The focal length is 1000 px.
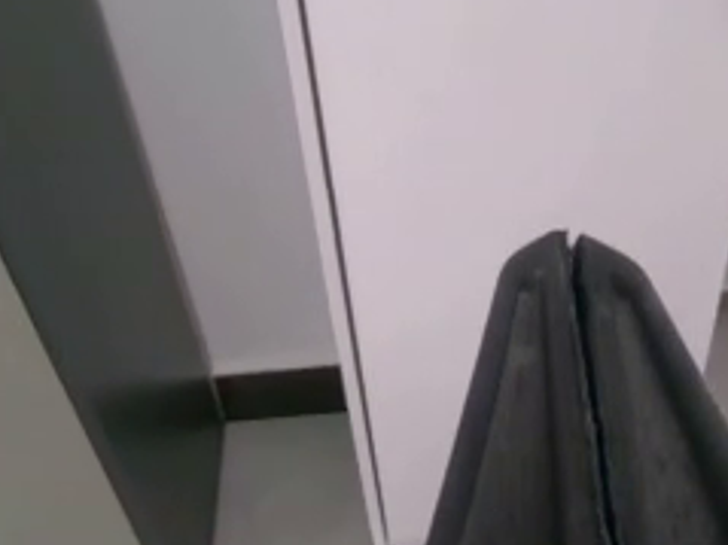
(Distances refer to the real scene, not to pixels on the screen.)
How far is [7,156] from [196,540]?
18.97 inches

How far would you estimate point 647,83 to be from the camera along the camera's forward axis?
53.6 cm

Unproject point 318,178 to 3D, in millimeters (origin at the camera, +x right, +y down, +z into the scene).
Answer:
(-24, -53, 575)

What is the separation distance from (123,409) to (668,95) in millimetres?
479

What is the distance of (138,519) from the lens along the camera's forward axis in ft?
2.66

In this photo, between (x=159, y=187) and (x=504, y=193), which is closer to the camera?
(x=504, y=193)

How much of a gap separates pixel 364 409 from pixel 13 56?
329mm

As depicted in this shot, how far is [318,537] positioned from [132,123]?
44.5 centimetres

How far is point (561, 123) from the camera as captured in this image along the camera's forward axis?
1.813ft

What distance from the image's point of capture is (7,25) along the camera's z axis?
63.1cm

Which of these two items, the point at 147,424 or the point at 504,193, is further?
the point at 147,424

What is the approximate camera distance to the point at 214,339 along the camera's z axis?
3.484ft

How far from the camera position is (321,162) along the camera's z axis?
22.30 inches

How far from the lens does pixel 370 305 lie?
0.65m

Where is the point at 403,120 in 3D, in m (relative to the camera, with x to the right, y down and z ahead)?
(0.023, -0.083, 0.551)

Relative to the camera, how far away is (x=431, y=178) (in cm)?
57.9

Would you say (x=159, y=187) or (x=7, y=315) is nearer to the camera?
(x=7, y=315)

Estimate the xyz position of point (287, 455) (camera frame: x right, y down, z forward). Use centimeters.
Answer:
(-8.0, 19.8, 108.4)

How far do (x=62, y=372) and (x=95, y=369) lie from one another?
4.9cm

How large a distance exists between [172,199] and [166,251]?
0.162ft

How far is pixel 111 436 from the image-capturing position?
0.75 metres
